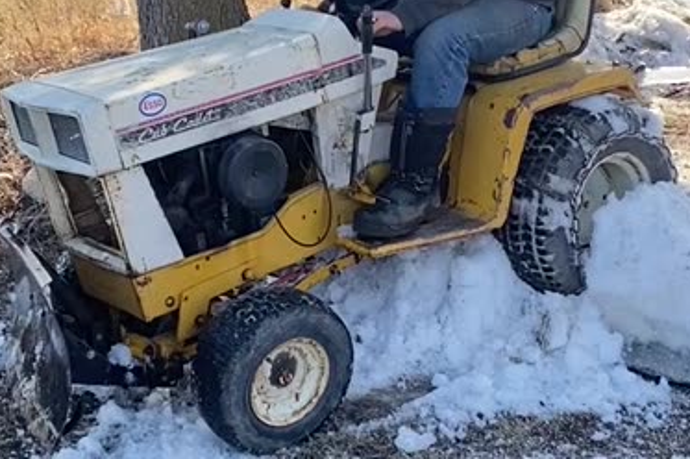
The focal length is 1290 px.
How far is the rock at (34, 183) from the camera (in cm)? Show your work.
Endpoints: (29, 168), (42, 202)
Real size ≈ 16.6 cm
Size in the image = √((42 - 29)² + (202 - 168)²) = 36 px
Distance from the camera = focal length × real size / size in the image = 1290 × 16.6 / 36 = 594.8 cm
